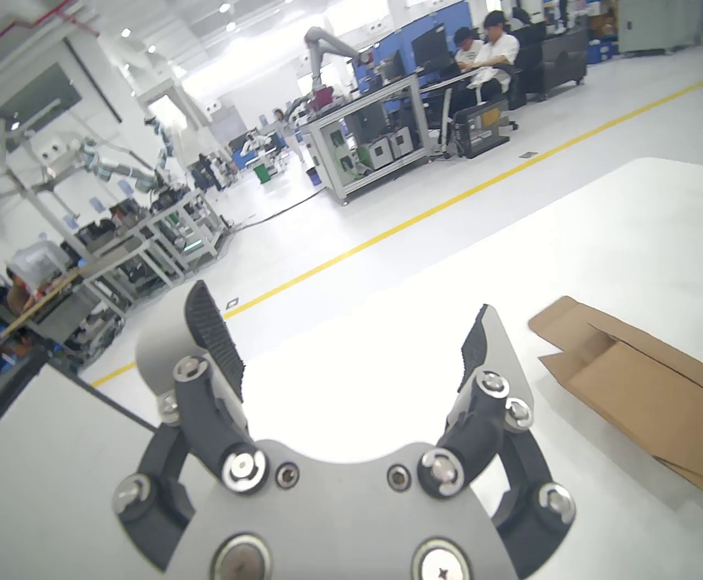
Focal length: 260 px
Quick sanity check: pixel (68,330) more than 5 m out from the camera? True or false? false
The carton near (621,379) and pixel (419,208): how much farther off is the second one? 2.01 m
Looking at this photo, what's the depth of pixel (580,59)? 3.02 m
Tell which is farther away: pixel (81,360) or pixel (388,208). pixel (81,360)
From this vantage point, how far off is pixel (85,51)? 4.26 m
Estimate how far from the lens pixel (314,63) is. 2.71 m
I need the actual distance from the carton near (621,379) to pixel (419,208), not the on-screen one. 2.19 m
